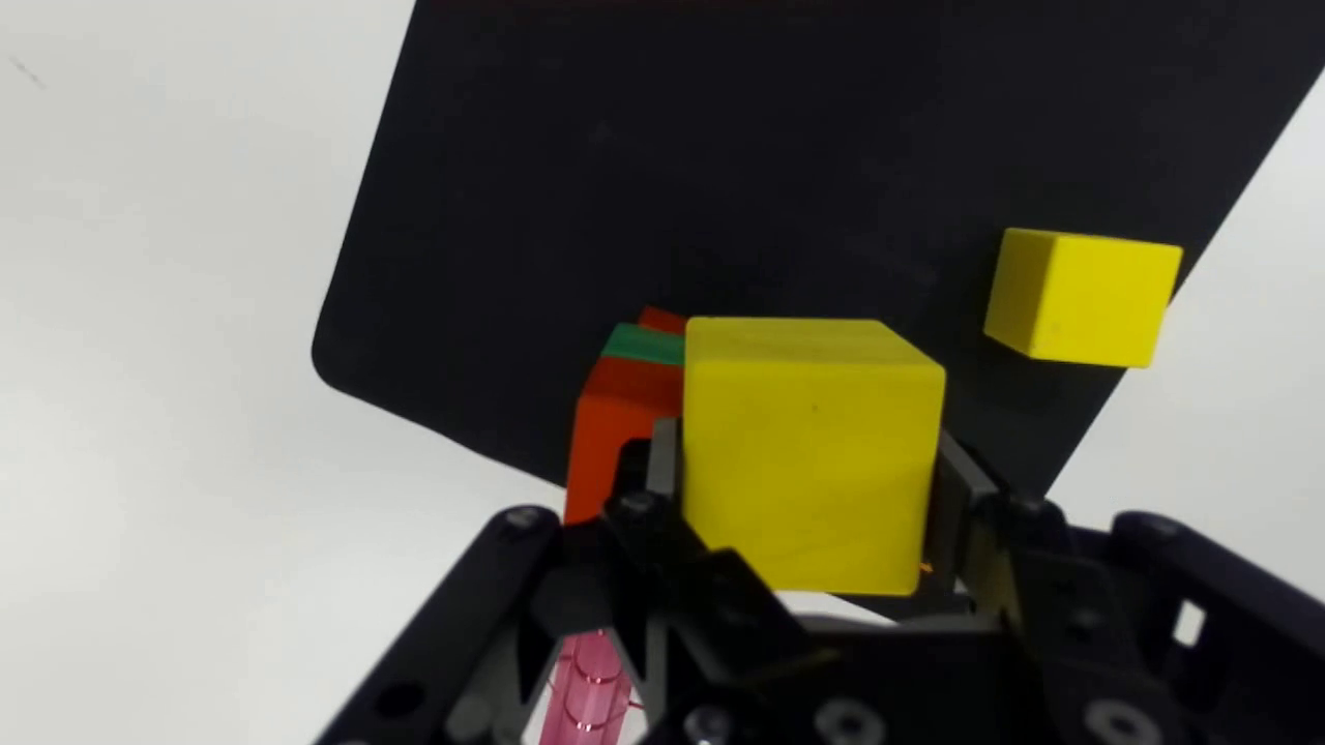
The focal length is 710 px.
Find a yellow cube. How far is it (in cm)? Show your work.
Location: (813, 472)
Edge pixels: (683, 452), (935, 459)
Size in pixels = sqrt((935 - 683)**2 + (459 - 452)**2) = 252 px
Physical size ~ 5.2 cm
Distance = focal length * physical size / size in pixels = 710 * 5.2 / 252 = 14.7 cm
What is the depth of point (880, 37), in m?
0.309
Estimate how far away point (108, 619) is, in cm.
41.0
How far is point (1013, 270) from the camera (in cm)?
31.2
